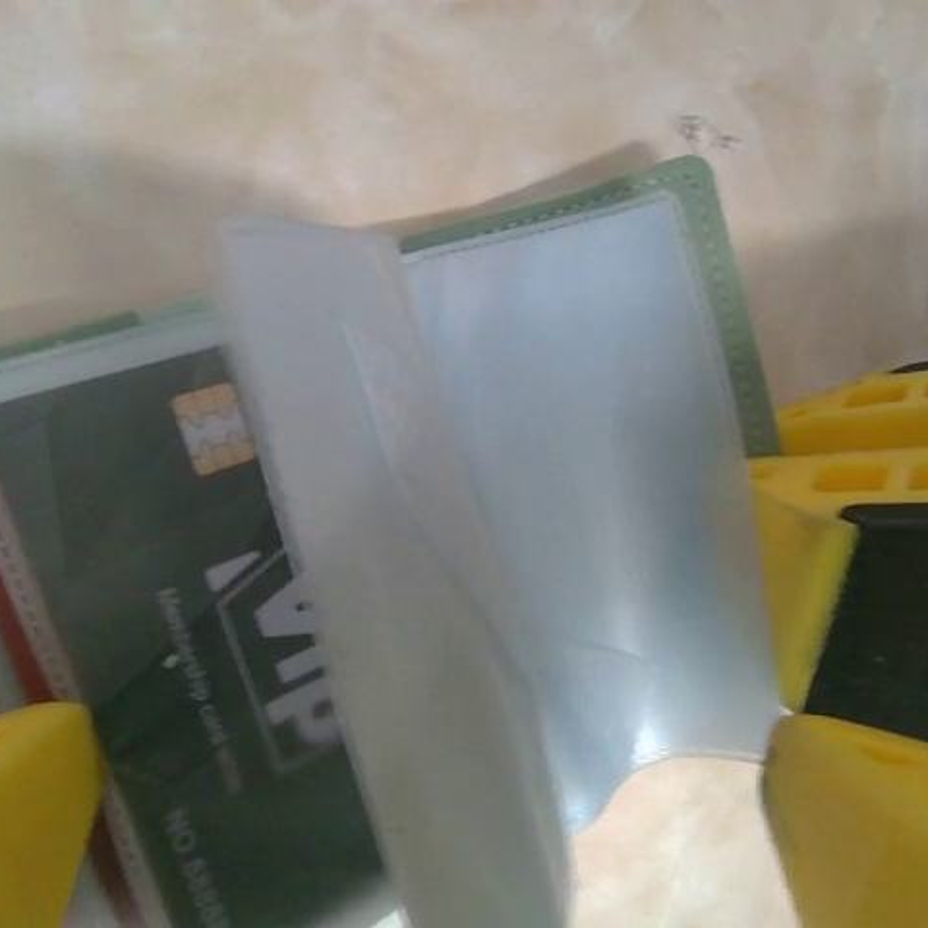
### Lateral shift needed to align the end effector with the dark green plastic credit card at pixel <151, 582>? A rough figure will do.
About 4 cm to the left, I think.

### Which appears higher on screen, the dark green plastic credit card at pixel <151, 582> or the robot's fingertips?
In the camera image, the dark green plastic credit card at pixel <151, 582> appears higher than the robot's fingertips.

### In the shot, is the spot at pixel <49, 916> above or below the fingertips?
In the shot, the spot at pixel <49, 916> is below the fingertips.

